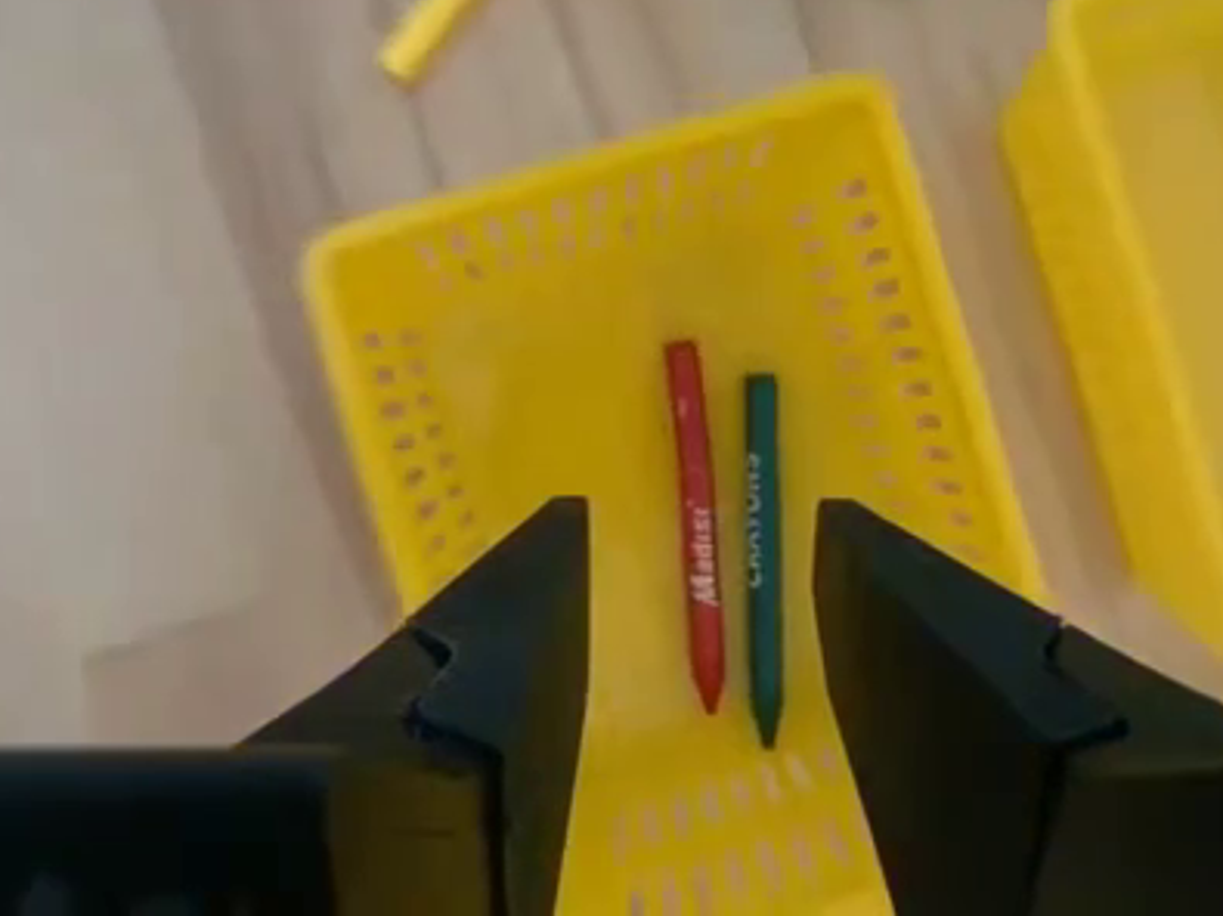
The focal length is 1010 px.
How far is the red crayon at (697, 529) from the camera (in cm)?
23.4
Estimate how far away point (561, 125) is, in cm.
23.9
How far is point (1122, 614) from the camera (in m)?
0.248
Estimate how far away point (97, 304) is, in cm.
23.2
